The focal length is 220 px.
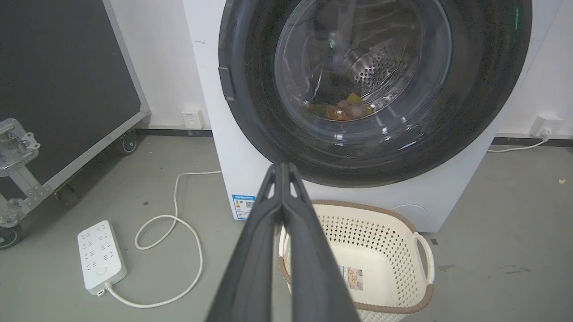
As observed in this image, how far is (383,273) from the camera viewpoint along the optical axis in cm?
56.1

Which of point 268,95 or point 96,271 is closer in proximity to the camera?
point 268,95

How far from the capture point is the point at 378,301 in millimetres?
510

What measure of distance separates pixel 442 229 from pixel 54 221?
1339mm

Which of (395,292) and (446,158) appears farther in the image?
(395,292)

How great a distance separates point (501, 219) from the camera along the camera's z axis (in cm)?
67.7

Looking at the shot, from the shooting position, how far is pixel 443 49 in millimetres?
360

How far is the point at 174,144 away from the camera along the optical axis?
115.2 cm

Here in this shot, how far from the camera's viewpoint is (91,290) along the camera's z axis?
21.09 inches

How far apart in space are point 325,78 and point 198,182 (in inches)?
26.85

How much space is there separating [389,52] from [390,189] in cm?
32.0

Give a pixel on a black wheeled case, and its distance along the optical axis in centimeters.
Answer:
(66, 98), 71.5 centimeters

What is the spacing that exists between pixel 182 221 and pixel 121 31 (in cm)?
87.6

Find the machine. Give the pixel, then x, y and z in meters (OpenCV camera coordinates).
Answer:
(251,178), at (-0.090, 0.059, 0.575)

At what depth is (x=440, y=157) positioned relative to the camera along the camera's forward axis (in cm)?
42.0

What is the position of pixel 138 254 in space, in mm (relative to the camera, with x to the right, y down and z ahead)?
(-442, 294, 643)

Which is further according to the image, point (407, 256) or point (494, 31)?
point (407, 256)

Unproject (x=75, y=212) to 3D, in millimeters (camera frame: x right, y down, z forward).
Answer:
(-793, 212, 790)

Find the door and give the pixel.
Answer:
[255,116]

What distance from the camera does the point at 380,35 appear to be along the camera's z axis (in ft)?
1.245
